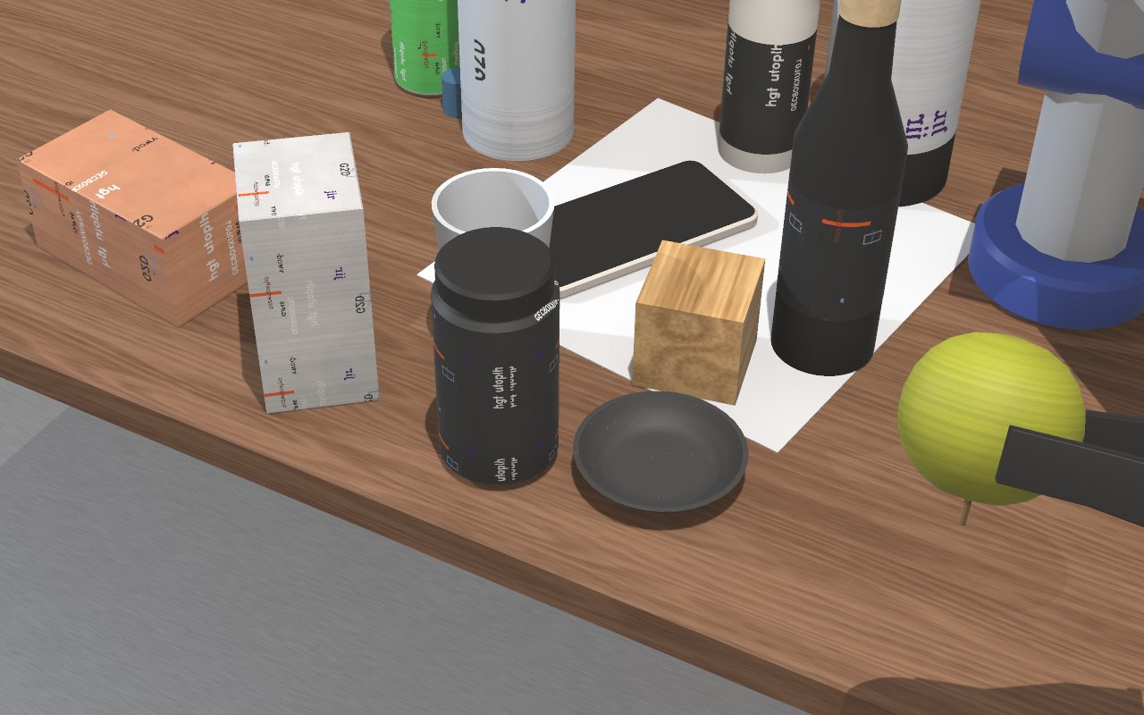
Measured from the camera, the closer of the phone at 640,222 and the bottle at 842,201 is the bottle.
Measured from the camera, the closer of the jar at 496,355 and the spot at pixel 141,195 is the jar at 496,355.
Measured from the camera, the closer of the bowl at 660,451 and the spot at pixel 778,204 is the bowl at 660,451.
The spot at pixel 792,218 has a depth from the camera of 90.1 centimeters.
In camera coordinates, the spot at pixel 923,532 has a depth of 85.8 centimeters.
